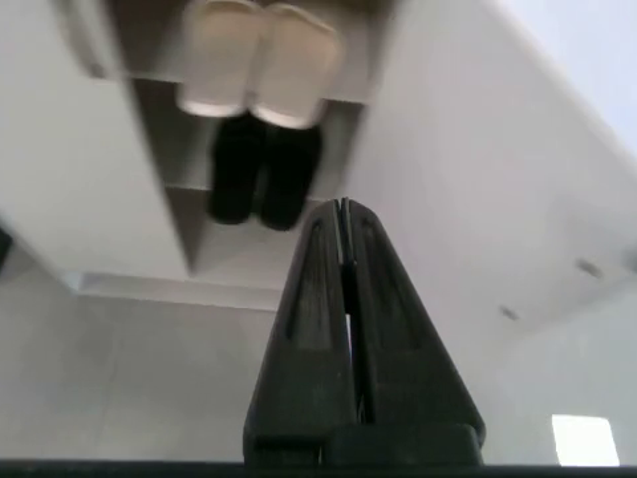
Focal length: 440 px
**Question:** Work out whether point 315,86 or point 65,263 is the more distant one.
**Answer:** point 65,263

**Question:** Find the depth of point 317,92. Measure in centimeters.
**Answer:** 50.1

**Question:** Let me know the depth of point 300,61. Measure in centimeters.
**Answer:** 51.1

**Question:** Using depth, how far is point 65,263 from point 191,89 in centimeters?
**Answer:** 56.0

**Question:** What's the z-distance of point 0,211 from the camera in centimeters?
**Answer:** 68.7

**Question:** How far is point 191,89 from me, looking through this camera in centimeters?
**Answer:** 48.5

